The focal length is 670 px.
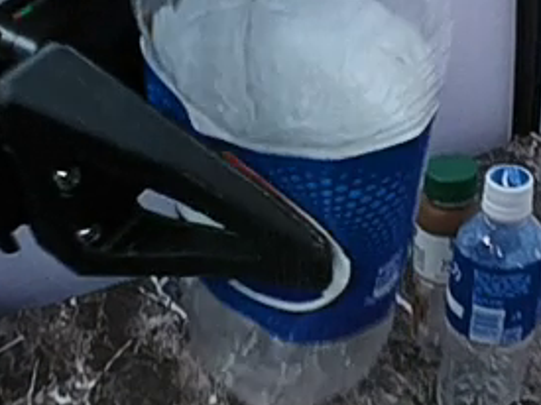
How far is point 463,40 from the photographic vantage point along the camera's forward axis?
30.48 inches

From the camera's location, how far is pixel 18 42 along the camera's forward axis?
0.147 meters

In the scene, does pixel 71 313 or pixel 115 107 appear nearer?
pixel 115 107

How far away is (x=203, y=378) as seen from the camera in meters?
0.556

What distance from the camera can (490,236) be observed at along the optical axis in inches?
15.80

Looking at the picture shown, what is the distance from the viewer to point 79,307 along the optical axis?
2.111 ft

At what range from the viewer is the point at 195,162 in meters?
0.134

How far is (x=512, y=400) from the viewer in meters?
0.477

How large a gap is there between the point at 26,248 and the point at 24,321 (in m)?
0.084

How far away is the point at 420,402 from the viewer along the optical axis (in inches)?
20.11

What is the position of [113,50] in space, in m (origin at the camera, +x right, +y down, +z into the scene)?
(-0.040, -0.038, 0.164)

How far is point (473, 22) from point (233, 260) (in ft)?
2.340

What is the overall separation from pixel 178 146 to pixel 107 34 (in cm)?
4.5

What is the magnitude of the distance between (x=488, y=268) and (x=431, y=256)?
10.0 cm

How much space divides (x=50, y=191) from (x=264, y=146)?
5.0 cm

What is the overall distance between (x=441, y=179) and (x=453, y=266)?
6.9 cm

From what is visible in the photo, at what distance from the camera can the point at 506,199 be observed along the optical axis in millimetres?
384

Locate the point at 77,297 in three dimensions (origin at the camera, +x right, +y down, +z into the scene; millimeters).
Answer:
(-192, 99, 657)

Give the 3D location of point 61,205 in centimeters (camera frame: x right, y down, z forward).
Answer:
(-4.6, 0.1, 14.5)
